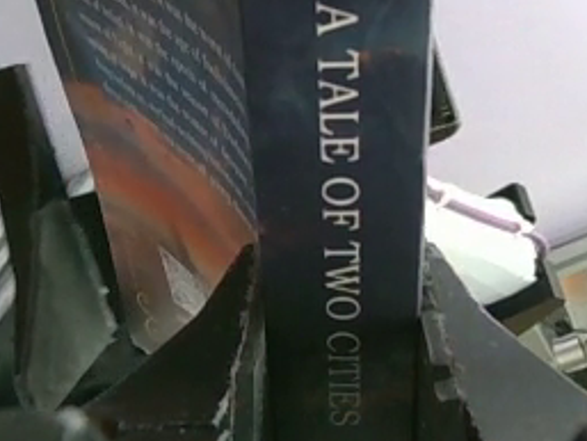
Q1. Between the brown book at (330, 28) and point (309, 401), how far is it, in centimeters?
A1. Roughly 5.3 centimeters.

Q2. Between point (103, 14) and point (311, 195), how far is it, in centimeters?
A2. Roughly 6.5 centimeters.

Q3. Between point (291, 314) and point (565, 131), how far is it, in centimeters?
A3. Roughly 80.6 centimeters.

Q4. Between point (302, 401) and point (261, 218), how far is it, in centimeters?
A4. Roughly 3.0 centimeters.

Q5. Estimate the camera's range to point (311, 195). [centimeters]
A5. Roughly 9.8 centimeters.

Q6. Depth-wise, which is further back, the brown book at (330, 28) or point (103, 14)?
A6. Point (103, 14).

